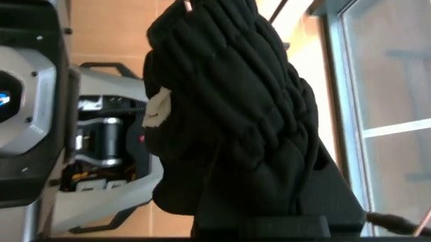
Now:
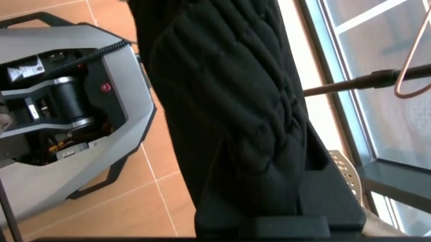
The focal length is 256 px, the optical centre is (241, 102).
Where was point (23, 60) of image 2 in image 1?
[89, 96]
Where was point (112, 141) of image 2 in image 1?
[129, 188]
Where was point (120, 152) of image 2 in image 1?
[132, 201]
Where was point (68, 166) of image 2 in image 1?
[82, 201]
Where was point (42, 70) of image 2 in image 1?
[99, 108]
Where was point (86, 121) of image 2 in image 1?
[115, 162]
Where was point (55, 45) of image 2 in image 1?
[118, 92]
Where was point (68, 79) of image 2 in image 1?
[116, 121]
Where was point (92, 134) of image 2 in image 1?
[114, 174]
